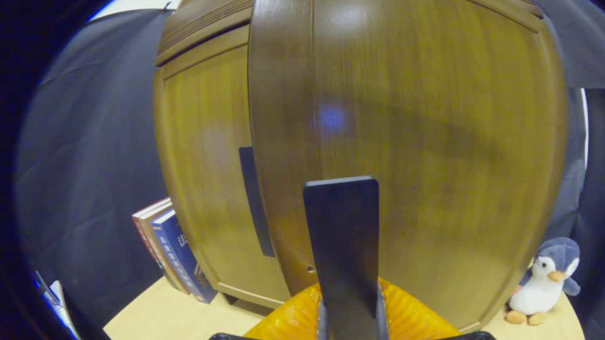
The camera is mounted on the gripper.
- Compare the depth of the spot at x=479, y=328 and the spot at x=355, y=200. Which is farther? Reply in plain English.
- The spot at x=479, y=328 is farther.
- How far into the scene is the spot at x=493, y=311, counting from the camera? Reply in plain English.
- Around 0.186 m.
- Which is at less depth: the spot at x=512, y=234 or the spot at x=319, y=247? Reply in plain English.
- It's the spot at x=319, y=247.
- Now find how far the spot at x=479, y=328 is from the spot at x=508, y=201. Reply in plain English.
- Approximately 0.300 m.
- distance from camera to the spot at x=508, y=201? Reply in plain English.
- That's 0.150 m.
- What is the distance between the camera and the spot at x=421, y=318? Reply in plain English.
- Estimated at 0.072 m.
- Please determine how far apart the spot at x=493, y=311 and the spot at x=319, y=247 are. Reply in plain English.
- It's about 0.357 m.
